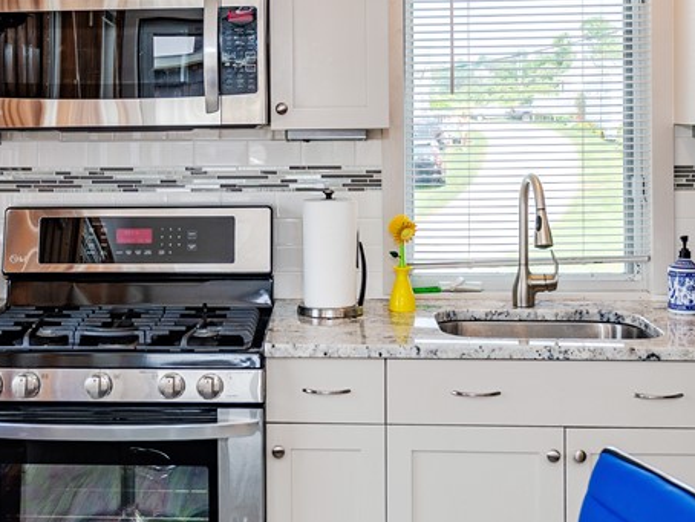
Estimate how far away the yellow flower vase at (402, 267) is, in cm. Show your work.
Edges: (401, 213), (401, 316)
Real size ~ 28.0 cm
Size in pixels = 316 - 213 = 103 px
Focal length ~ 1110 px
Depth = focal length * real size / size in pixels = 1110 * 28.0 / 103 = 301.7 cm
